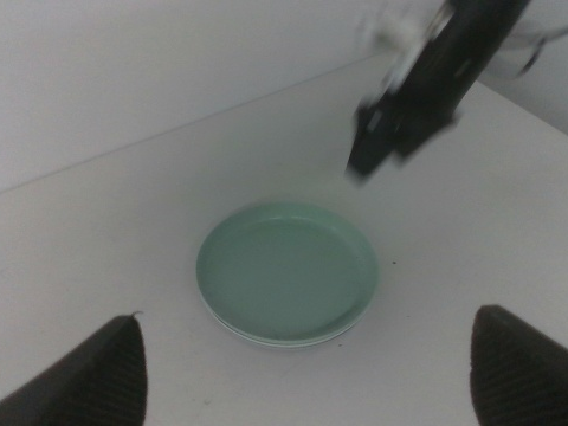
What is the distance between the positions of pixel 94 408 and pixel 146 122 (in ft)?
2.116

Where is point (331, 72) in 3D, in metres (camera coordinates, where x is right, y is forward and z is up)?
(0.075, 0.842, 0.221)

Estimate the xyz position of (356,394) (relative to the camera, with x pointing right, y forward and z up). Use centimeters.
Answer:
(6.5, 47.8, -16.3)

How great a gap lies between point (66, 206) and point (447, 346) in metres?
0.449

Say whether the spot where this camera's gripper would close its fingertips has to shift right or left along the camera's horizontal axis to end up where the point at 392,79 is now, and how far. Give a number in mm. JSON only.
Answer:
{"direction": "right", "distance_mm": 80}

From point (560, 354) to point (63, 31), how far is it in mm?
589

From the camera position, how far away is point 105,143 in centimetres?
68.7

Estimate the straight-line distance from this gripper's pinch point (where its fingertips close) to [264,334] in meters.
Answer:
0.407

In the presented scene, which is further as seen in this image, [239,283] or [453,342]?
[239,283]

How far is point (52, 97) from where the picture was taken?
0.606m

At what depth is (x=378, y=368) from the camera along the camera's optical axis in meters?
0.496

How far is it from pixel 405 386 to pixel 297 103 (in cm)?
44.8

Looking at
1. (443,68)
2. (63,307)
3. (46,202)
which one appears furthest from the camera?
(46,202)

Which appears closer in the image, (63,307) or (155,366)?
(155,366)

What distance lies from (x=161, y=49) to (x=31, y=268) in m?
0.291

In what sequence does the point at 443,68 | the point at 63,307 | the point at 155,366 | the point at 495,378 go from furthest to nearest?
1. the point at 63,307
2. the point at 155,366
3. the point at 443,68
4. the point at 495,378

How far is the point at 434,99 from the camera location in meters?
0.414

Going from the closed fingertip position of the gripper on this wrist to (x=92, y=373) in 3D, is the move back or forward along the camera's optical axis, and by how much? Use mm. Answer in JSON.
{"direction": "back", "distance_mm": 27}

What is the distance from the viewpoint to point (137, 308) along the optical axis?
53.8 cm

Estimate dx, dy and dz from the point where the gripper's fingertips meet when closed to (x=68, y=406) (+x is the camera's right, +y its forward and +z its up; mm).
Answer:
(-39, -35, -1)

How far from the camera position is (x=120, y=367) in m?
0.103

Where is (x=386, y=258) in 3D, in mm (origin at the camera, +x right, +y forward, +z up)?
(112, 585, -50)

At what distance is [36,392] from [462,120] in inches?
29.71

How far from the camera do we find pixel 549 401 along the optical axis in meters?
0.085

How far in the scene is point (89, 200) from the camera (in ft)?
2.104

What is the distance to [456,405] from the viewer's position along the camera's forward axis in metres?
0.472

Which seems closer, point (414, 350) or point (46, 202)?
point (414, 350)
